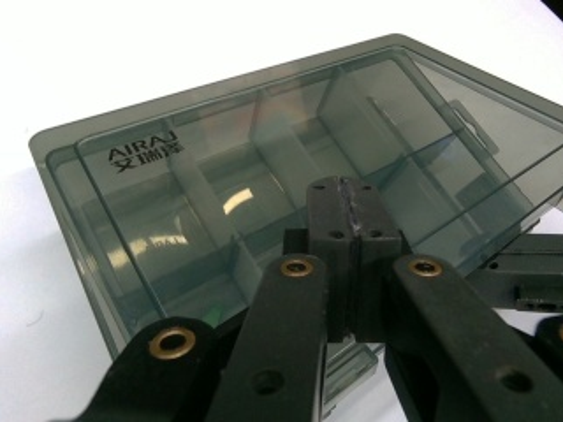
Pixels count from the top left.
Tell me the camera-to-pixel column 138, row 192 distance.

7.7 in.

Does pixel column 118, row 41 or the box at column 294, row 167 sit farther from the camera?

Pixel column 118, row 41.

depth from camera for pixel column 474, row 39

12.5 in.

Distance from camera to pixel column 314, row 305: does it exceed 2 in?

Yes.

